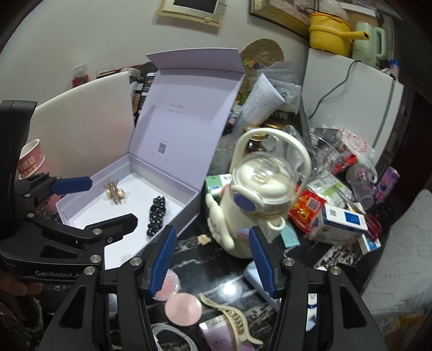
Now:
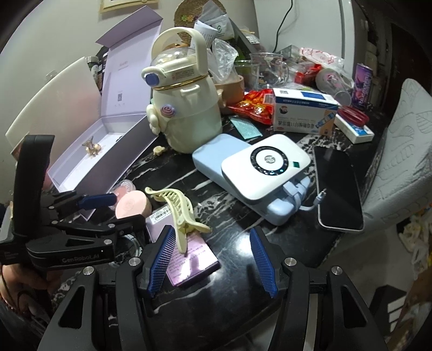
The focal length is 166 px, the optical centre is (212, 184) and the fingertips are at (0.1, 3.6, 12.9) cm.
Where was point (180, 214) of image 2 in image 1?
[241, 332]
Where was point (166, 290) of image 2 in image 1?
out of view
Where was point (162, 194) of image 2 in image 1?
[222, 310]
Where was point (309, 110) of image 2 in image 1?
[345, 232]
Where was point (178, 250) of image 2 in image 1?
out of view
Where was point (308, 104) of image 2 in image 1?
[346, 229]
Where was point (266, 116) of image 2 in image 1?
[306, 223]
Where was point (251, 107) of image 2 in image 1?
[297, 211]
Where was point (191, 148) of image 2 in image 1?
[243, 257]
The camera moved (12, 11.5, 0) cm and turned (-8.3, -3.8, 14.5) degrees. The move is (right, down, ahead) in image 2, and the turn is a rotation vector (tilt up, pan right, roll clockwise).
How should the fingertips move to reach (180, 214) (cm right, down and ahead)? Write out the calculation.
Match in image 1: (241, 332)
Lens distortion: too large to triangulate
Depth by eye ≈ 16.4 cm
Right of the camera = (x - centre x) * depth / focal length = (180 - 212) * 16.4 / 166 = -3.2 cm
Down from the camera = (y - centre y) * depth / focal length = (214 - 184) * 16.4 / 166 = 3.0 cm
Offset = (right, down, depth) - fingertips = (-3.2, 3.0, 16.4) - (0.1, 3.6, 12.9) = (-3.3, -0.6, 3.5) cm
Would closing now pinch that exact spot? no
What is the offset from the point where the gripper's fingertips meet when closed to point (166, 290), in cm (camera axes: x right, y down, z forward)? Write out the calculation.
Match in image 1: out of view, so can't triangulate
Depth by eye ≈ 14.3 cm
Right of the camera ≈ -4.8 cm
Down from the camera ≈ 11.1 cm
Offset = (right, down, depth) - fingertips = (-4.8, 11.1, 14.3) - (0.1, 3.6, 12.9) = (-4.9, 7.5, 1.4) cm
Would closing now pinch that exact spot? no
